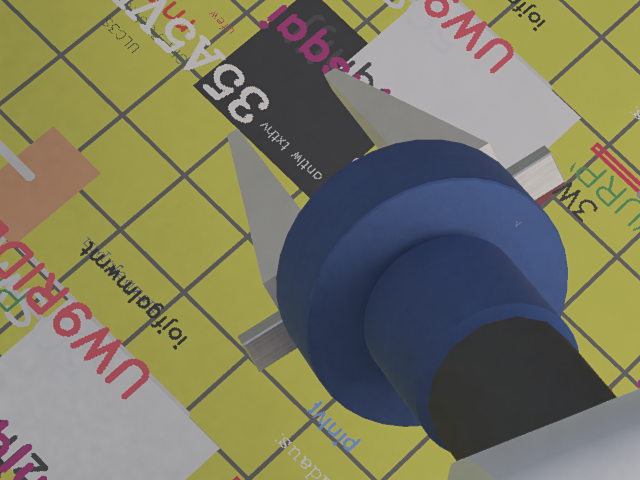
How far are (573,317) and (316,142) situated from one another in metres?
0.126

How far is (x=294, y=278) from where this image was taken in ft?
2.445

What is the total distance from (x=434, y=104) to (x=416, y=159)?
0.968ft

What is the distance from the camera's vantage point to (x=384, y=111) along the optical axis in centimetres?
82.3

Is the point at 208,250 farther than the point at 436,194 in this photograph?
Yes

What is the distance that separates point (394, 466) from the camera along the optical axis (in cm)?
96.8

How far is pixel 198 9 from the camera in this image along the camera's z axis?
1035mm

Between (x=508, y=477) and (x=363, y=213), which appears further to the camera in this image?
(x=363, y=213)

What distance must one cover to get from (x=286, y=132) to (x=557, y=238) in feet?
0.923

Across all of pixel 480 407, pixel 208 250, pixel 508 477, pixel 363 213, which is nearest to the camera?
pixel 508 477

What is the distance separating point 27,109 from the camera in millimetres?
1003

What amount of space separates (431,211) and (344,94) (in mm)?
123

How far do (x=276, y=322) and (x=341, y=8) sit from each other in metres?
0.304

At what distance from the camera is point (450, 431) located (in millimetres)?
691

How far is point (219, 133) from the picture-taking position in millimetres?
1014

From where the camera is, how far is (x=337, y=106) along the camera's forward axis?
102.8 centimetres

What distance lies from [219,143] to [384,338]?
0.983ft

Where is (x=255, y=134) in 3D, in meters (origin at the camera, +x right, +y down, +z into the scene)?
(-0.026, -0.043, 1.016)

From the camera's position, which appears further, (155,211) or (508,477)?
(155,211)

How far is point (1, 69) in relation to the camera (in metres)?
1.009

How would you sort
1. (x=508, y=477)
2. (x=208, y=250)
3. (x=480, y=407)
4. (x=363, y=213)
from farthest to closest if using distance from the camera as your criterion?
(x=208, y=250)
(x=363, y=213)
(x=480, y=407)
(x=508, y=477)

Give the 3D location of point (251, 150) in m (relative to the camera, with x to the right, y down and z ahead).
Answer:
(-0.023, -0.030, 0.847)

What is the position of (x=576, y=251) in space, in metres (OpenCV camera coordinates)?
(0.104, 0.005, 1.019)
